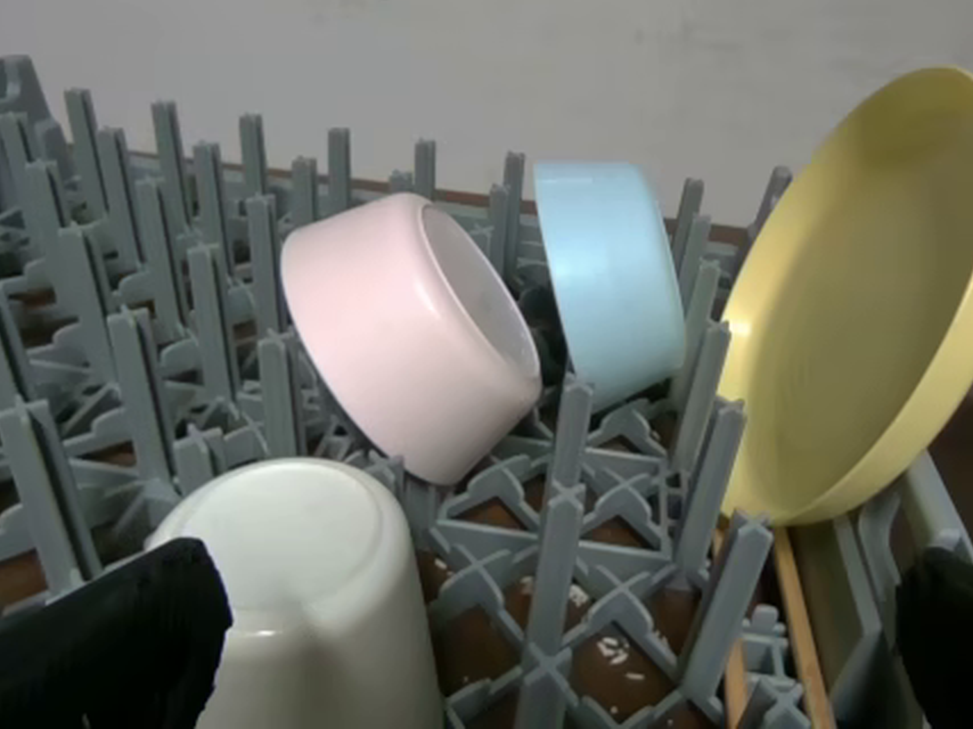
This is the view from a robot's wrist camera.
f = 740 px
Would you say the light blue bowl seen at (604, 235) is left or right of the gripper?
Right.
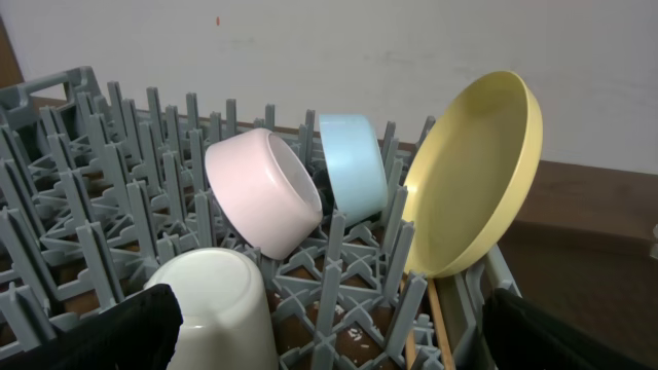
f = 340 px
Would you say the light blue bowl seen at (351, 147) is left or right of the gripper?
Right.
